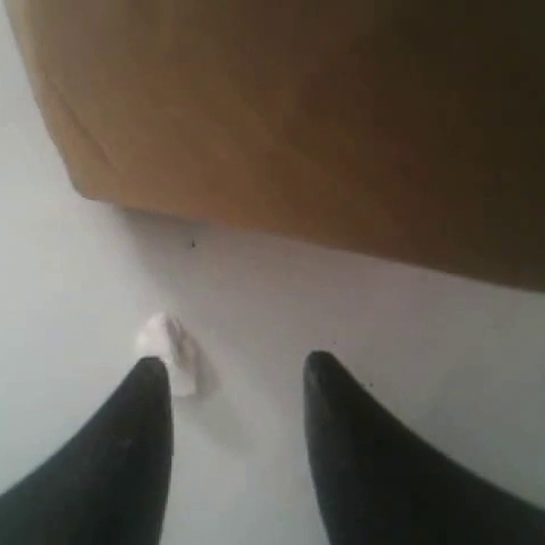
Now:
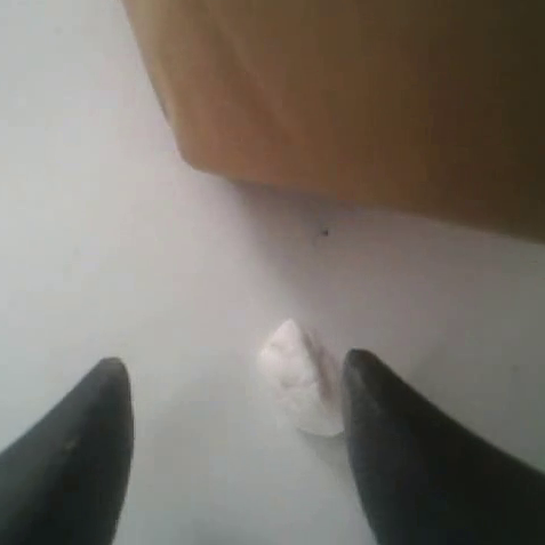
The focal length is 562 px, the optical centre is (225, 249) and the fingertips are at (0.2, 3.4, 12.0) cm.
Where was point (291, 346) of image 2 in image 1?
[158, 331]
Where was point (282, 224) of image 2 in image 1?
[157, 240]
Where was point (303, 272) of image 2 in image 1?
[172, 276]
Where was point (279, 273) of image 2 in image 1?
[153, 277]
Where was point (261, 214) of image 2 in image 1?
[139, 232]
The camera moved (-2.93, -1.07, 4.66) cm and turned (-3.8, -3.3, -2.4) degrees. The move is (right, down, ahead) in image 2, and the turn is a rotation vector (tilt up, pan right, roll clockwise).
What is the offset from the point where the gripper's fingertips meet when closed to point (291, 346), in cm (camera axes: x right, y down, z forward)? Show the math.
Match in image 1: (158, 331)
Lens distortion: small
Without the rotation = (158, 331) rotated by (3.8, 3.3, 2.4) degrees = (188, 291)
Parallax in x = 188 - 291 = -103 px
Pixels from centre = 188 - 225 = -37 px
Depth = (focal length * move right - pixels from centre * move ahead) / parallax = (562 * (-2.93) - (-37) * 4.66) / (-103) = (-1646.66 - (-172.42)) / (-103) = -1474.24 / (-103) = 14.3 cm
Right of the camera = (x - centre x) * depth / focal length = (291 - 225) * 14.3 / 562 = 1.7 cm
Down from the camera = (y - centre y) * depth / focal length = (346 - 249) * 14.3 / 562 = 2.5 cm
Offset = (right, down, depth) - fingertips = (1.7, 2.5, 14.3) - (0.2, 3.4, 12.0) = (1.5, -0.9, 2.3) cm
Between the fingers? no
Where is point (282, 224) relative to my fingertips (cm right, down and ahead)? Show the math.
Match in image 1: (157, 240)
Lens distortion: small
Without the rotation = (157, 240) rotated by (3.8, 3.3, 2.4) degrees = (191, 201)
Parallax in x = 191 - 282 = -91 px
Pixels from centre = 191 - 225 = -34 px
Depth = (focal length * move right - pixels from centre * move ahead) / parallax = (562 * (-2.93) - (-34) * 4.66) / (-91) = (-1646.66 - (-158.44)) / (-91) = -1488.22 / (-91) = 16.4 cm
Right of the camera = (x - centre x) * depth / focal length = (282 - 225) * 16.4 / 562 = 1.7 cm
Down from the camera = (y - centre y) * depth / focal length = (224 - 249) * 16.4 / 562 = -0.7 cm
Offset = (right, down, depth) - fingertips = (1.7, -0.7, 16.4) - (0.2, 3.4, 12.0) = (1.5, -4.1, 4.4) cm
Between the fingers? no
